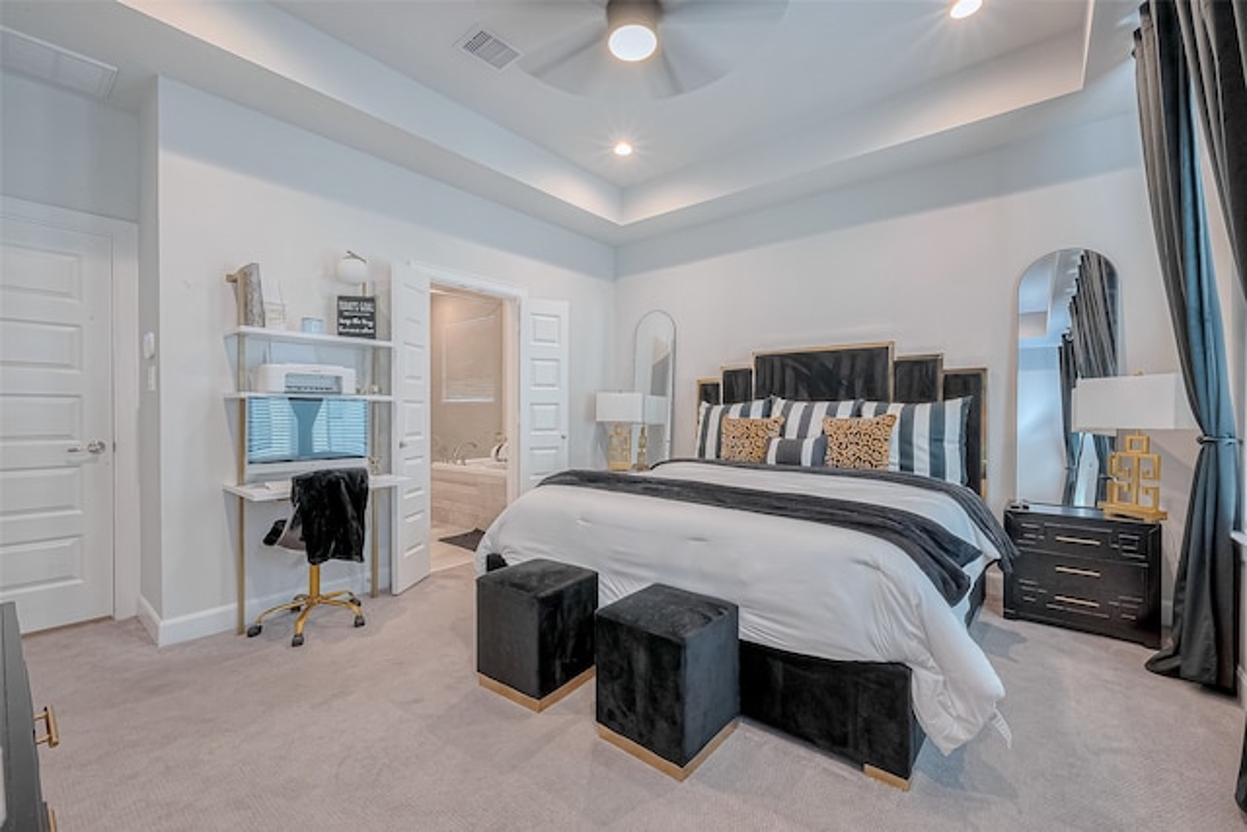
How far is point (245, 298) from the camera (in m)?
2.91
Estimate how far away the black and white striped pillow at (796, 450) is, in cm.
355.9
